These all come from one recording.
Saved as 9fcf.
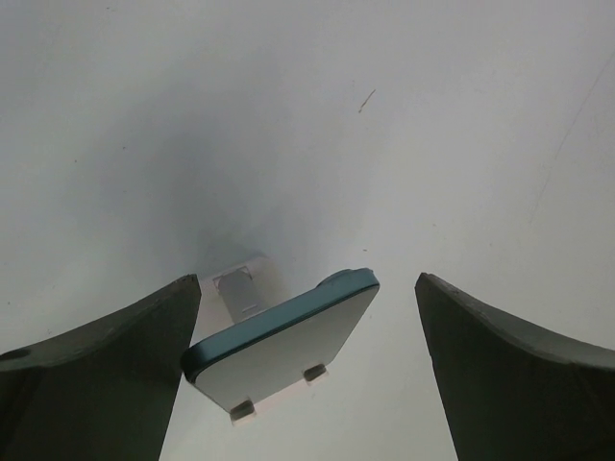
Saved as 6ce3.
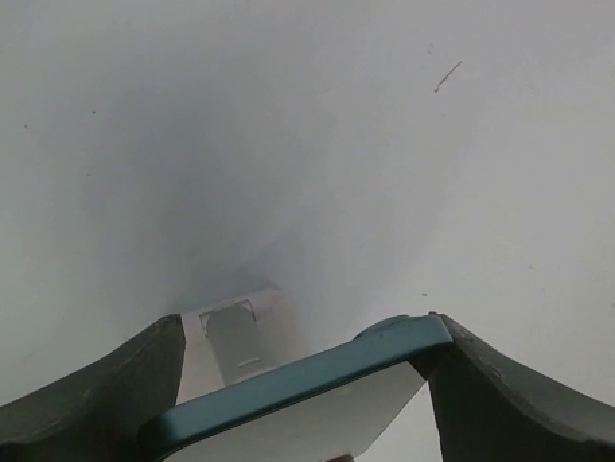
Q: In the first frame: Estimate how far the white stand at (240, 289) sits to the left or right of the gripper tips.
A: 4.7 cm to the left.
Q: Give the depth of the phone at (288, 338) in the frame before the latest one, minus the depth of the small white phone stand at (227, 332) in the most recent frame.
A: -11.8 cm.
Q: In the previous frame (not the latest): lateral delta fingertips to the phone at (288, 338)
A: 0.6 cm to the left.
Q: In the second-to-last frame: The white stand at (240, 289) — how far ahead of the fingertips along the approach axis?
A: 5.7 cm.
